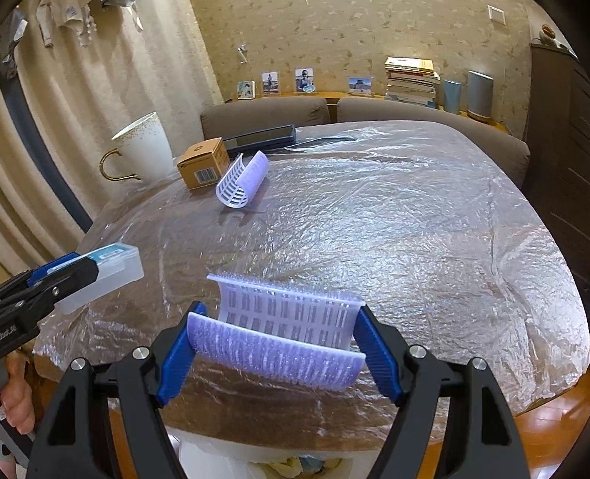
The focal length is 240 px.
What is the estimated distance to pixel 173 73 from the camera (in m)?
1.100

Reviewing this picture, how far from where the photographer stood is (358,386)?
121mm

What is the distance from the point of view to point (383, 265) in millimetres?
177

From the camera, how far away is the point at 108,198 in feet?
3.371

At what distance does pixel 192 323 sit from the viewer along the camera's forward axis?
84 mm

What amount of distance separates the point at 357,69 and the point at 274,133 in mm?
1072

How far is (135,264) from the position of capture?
0.479 ft

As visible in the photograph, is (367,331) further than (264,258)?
No

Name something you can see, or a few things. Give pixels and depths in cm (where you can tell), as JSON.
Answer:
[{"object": "brown carton", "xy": [203, 162], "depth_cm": 28.3}, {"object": "purple hair roller", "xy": [284, 330], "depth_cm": 11.1}, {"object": "mug", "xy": [143, 151], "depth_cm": 31.0}, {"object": "white bin", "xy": [222, 468]}]

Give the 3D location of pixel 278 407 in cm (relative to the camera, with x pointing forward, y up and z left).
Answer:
(11.9, -10.3, 0.9)

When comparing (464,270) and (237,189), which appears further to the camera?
(237,189)

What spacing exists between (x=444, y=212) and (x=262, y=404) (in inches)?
9.01

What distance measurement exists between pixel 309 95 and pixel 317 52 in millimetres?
279

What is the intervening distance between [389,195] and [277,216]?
0.119 m

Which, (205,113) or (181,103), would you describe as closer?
(181,103)

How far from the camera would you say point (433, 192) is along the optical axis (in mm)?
225

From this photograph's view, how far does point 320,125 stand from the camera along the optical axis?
0.381m

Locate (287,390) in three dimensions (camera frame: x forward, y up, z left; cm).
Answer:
(12.6, -9.4, 0.3)
